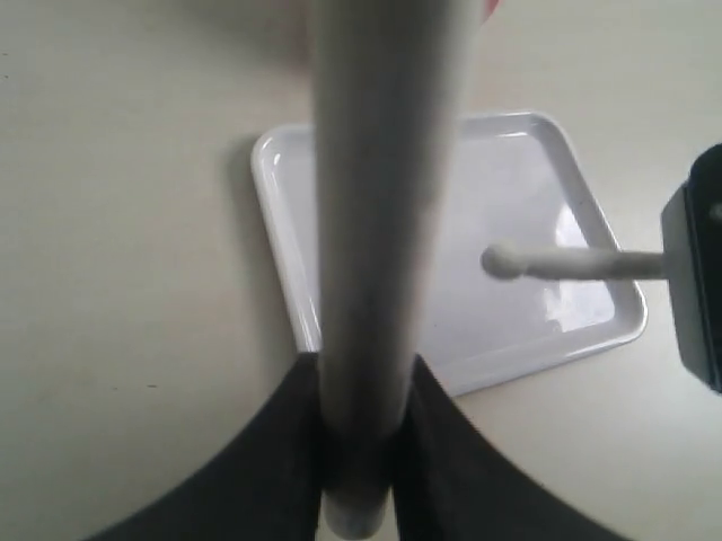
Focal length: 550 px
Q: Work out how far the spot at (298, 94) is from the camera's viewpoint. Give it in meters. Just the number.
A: 0.396
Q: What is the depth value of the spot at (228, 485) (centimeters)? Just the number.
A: 6.9
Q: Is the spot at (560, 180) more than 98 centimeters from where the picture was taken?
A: no
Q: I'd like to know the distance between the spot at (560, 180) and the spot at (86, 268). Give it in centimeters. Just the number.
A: 34.1
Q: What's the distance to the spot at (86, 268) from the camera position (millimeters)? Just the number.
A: 303
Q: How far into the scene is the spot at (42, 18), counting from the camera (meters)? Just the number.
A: 0.357
